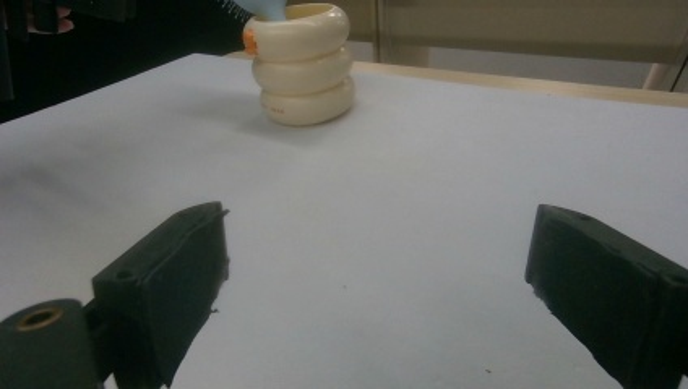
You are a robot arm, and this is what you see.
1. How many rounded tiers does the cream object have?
Three tiers.
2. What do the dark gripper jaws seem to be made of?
They seem to be made of dark plastic or rubber.
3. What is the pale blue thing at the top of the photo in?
The cream ringed container.
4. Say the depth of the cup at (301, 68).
From the lens, the cup at (301, 68) is about 32.3 centimeters away.
